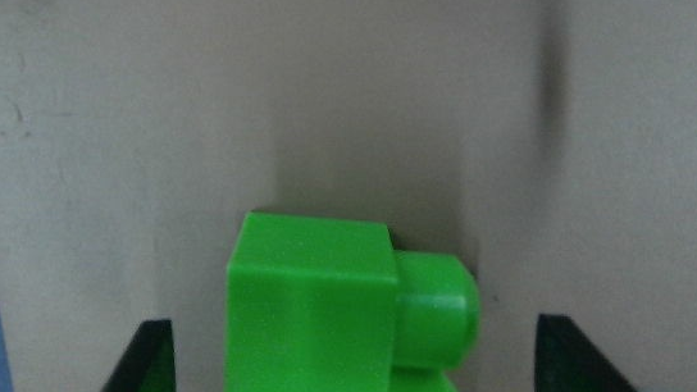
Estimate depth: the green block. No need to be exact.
13cm
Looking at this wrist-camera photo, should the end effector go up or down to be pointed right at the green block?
up
